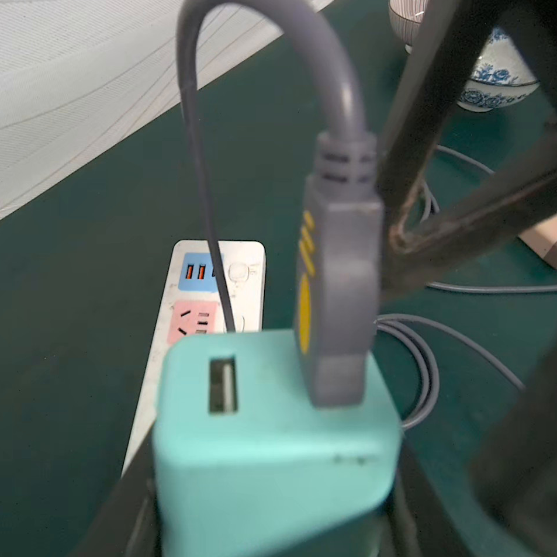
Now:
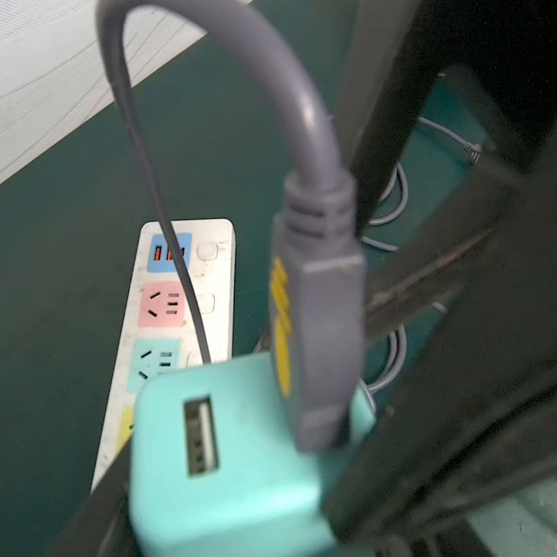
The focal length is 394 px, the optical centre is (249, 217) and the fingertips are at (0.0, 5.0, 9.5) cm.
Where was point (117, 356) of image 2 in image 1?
[145, 373]
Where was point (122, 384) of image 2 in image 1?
[150, 400]
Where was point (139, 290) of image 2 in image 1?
[170, 306]
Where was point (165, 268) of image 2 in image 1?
[196, 287]
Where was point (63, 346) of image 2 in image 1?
[92, 357]
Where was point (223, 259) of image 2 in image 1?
[254, 282]
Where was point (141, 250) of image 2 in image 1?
[173, 267]
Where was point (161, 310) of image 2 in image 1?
[190, 328]
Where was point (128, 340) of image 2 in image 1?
[157, 356]
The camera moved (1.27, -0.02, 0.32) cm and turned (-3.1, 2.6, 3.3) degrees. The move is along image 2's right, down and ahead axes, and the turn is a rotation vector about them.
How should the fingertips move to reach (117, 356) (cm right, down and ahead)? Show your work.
Match in image 1: (145, 373)
Lens distortion: small
Without the rotation = (145, 373) rotated by (3.1, -2.6, -3.3) degrees = (136, 357)
Shift in x = 136 - 117 = 19 px
Pixels from centre = 136 - 249 = -113 px
Depth = (focal length · move right - pixels from centre · move ahead) / shift = (394 · 1.27 - (-113) · 0.32) / 19 = (500.38 - (-36.16)) / 19 = 536.54 / 19 = 28.2 cm
Right of the camera ≈ -9.5 cm
Down from the camera ≈ 9.3 cm
From the fingertips = (right, down, depth) - fingertips = (-9.5, 9.3, 28.2) - (0.0, 5.0, 9.5) = (-9.5, 4.3, 18.7) cm
Between the fingers? no
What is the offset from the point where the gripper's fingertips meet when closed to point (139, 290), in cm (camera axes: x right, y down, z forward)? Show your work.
Match in image 1: (170, 306)
Lens distortion: small
Without the rotation = (170, 306) rotated by (3.1, -2.6, -3.3) degrees = (157, 290)
Shift in x = 157 - 139 = 18 px
Pixels from centre = 157 - 249 = -92 px
Depth = (focal length · move right - pixels from centre · move ahead) / shift = (394 · 1.27 - (-92) · 0.32) / 18 = (500.38 - (-29.44)) / 18 = 529.82 / 18 = 29.4 cm
Right of the camera ≈ -8.2 cm
Down from the camera ≈ 5.1 cm
From the fingertips = (right, down, depth) - fingertips = (-8.2, 5.1, 29.4) - (0.0, 5.0, 9.5) = (-8.2, 0.1, 19.9) cm
Between the fingers? no
